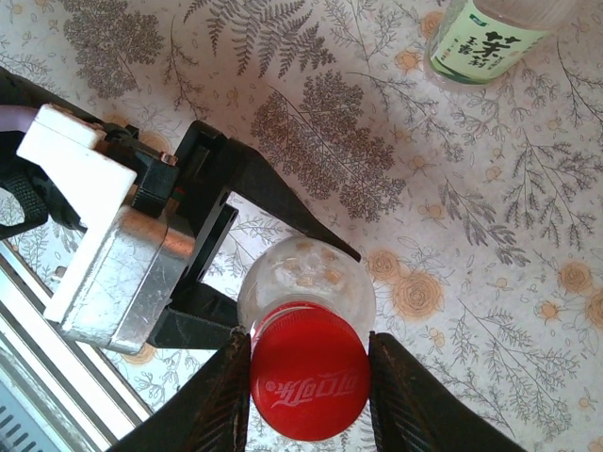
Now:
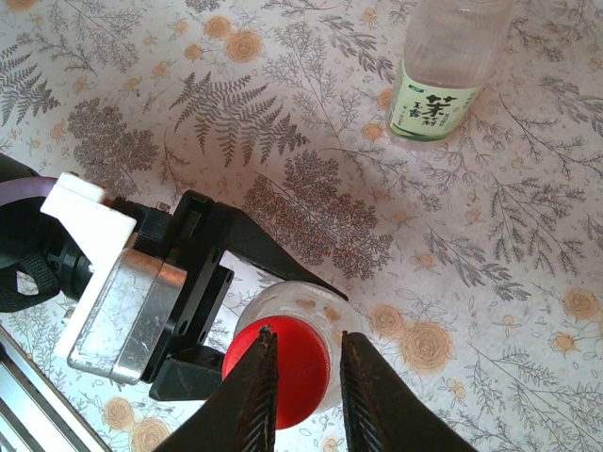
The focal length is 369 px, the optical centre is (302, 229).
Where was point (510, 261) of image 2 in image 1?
[518, 226]
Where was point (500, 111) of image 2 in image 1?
[553, 61]
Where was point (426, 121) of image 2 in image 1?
[474, 61]
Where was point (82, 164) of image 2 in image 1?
[73, 44]
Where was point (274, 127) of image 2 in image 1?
[299, 37]
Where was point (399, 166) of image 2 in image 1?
[429, 106]
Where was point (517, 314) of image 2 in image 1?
[512, 279]
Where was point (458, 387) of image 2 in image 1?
[439, 337]
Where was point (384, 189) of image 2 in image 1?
[407, 130]
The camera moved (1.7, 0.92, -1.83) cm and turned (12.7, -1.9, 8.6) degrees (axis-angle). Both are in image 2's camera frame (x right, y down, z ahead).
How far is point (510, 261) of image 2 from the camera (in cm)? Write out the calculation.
Match in image 1: (518, 226)
Lens distortion: small
Without the rotation = (518, 226) rotated by (-12.7, 1.9, -8.6) degrees = (541, 275)
Shift in x = 541 − 510 = 31 px
Pixels from centre = 541 − 302 = 239 px
Depth = (focal length × move right − pixels from centre × move ahead) / shift = (369 × 1.7 − 239 × (-1.83)) / 31 = (627.3 − (-437.37)) / 31 = 1064.67 / 31 = 34.3 cm
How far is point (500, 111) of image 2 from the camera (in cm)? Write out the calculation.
Match in image 1: (553, 61)
Lens distortion: small
Without the rotation = (553, 61) rotated by (-12.7, 1.9, -8.6) degrees = (529, 116)
Shift in x = 529 − 500 = 29 px
Pixels from centre = 529 − 302 = 227 px
Depth = (focal length × move right − pixels from centre × move ahead) / shift = (369 × 1.7 − 227 × (-1.83)) / 29 = (627.3 − (-415.41)) / 29 = 1042.71 / 29 = 36.0 cm
